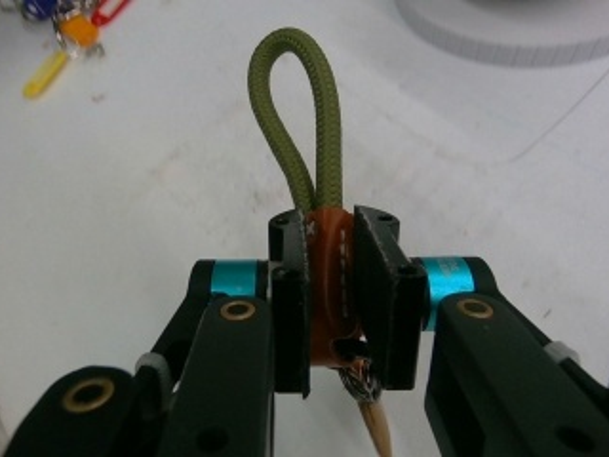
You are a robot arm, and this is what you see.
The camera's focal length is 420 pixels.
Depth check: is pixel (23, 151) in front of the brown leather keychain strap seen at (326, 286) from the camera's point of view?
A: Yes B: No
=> B
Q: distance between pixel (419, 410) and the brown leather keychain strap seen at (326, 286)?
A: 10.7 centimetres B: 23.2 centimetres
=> A
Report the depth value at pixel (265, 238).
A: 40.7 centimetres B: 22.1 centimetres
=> B
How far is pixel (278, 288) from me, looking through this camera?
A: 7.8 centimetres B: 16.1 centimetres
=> A
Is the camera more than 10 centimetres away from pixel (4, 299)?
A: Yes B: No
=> A
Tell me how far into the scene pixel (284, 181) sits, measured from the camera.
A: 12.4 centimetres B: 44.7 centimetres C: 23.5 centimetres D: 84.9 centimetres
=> C
